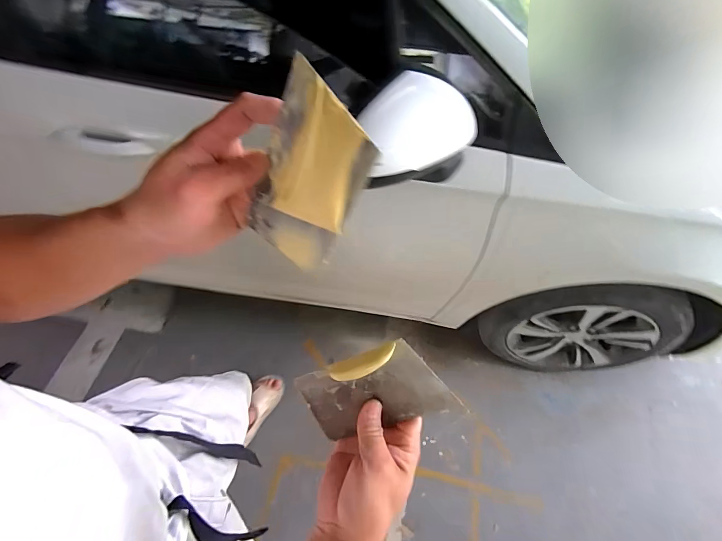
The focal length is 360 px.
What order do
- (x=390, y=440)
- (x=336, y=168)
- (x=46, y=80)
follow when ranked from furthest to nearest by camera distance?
(x=46, y=80), (x=390, y=440), (x=336, y=168)

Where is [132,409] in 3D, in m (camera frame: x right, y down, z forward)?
(-0.353, 0.215, 0.571)

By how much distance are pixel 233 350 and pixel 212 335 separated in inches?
5.21

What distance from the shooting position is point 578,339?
1271 mm

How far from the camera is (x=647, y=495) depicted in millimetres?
1307

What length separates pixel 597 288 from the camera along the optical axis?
3.185 ft

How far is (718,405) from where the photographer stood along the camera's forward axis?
1460mm

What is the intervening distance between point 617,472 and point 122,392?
1.640m

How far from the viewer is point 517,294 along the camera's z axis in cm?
106.4

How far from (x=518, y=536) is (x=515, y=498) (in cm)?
11.4

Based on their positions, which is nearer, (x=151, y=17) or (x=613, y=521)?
(x=613, y=521)

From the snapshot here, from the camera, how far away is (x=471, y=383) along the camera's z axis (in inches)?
58.76

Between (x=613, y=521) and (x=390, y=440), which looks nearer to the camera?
(x=390, y=440)

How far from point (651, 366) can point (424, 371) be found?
1761 mm

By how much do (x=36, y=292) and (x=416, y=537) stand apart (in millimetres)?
1338

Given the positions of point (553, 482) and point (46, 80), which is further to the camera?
point (553, 482)

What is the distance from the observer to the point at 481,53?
0.774 metres

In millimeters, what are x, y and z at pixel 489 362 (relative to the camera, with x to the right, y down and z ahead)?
(552, 391, 1550)

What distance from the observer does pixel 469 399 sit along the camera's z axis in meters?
1.453

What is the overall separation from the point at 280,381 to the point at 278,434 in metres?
0.195

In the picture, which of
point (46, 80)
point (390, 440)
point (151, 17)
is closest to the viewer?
point (390, 440)

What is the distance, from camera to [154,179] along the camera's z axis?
249 mm

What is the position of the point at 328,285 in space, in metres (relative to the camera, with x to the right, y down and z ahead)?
(-0.112, 0.050, 1.238)
